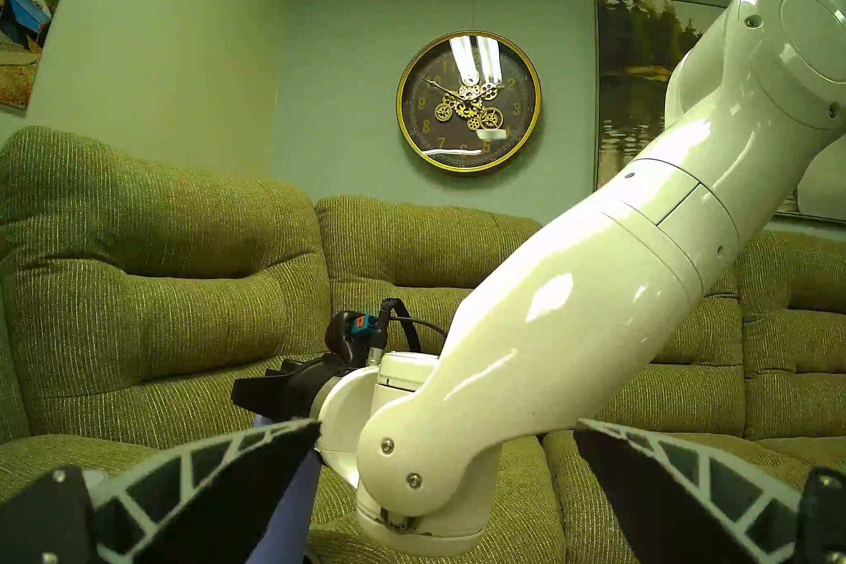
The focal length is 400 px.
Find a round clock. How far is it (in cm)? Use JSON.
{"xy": [470, 96], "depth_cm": 161.2}
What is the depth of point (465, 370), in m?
0.19
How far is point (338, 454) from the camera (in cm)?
24.7
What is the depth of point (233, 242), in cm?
85.8
